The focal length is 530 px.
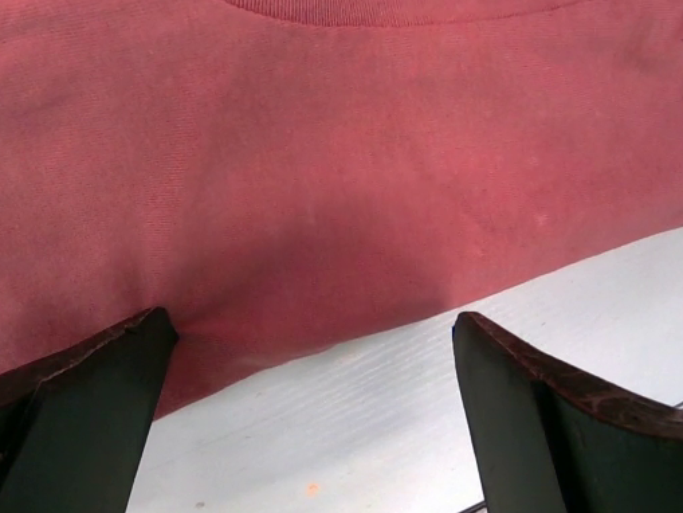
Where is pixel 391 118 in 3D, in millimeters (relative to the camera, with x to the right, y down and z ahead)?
(13, -36, 138)

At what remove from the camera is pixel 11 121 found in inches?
4.50

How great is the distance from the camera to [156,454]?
166mm

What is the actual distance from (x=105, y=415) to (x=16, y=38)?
0.081 m

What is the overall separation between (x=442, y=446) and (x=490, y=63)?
139 millimetres

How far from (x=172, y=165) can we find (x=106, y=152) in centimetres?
1.5

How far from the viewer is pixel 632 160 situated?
16.1 centimetres

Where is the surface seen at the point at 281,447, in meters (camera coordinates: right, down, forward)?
(-0.021, 0.066, 0.180)

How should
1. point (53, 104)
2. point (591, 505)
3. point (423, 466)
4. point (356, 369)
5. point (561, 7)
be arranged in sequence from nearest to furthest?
point (591, 505) < point (53, 104) < point (561, 7) < point (356, 369) < point (423, 466)

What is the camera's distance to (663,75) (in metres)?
0.155

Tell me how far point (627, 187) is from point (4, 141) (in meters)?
0.170

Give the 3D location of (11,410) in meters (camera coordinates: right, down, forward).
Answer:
(-0.050, 0.023, 0.078)

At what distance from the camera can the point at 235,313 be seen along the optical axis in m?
0.145

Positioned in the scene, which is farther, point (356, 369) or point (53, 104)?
point (356, 369)

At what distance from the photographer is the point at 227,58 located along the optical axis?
0.123 meters

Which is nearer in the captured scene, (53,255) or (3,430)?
(3,430)

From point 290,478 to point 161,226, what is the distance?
0.107 m

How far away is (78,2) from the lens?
4.25 inches

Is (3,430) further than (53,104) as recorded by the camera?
No

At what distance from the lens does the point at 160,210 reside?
13.0 centimetres

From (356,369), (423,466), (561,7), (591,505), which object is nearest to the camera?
(591,505)

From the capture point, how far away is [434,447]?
20.1 cm

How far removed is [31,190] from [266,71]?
62mm
